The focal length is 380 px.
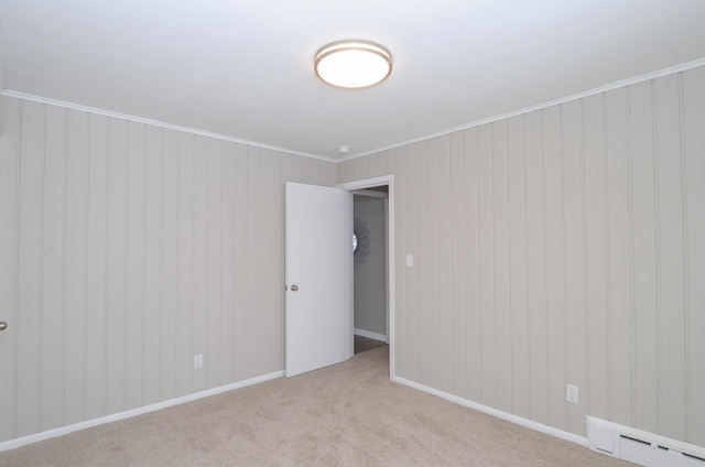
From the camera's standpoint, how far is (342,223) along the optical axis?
176 inches

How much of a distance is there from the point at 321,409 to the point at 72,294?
6.77ft

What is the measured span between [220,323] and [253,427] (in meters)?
1.07

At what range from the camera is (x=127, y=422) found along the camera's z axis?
2900mm

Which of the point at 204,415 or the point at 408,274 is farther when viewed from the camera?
the point at 408,274

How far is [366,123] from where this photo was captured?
127 inches

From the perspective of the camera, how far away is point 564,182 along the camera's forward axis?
270cm

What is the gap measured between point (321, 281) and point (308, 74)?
243 centimetres

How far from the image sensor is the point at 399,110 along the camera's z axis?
9.53ft

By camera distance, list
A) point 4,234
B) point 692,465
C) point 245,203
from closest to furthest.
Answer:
point 692,465, point 4,234, point 245,203

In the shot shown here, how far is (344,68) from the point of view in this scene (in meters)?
2.05

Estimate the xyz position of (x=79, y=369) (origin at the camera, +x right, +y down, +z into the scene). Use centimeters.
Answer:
(-199, 99, 279)

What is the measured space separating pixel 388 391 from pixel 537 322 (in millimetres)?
1486

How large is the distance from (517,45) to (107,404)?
365 centimetres

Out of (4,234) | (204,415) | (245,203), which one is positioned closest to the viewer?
(4,234)

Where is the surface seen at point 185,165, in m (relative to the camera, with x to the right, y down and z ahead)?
(-1.46, -0.59, 3.36)

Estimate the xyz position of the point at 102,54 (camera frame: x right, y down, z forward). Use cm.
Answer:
(-133, -96, 205)

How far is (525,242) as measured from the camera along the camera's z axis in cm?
290

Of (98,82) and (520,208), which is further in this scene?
(520,208)

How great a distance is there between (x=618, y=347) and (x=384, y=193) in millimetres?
3384

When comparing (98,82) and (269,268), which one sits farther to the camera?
(269,268)

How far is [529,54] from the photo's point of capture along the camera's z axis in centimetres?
207

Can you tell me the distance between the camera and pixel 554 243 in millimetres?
2744
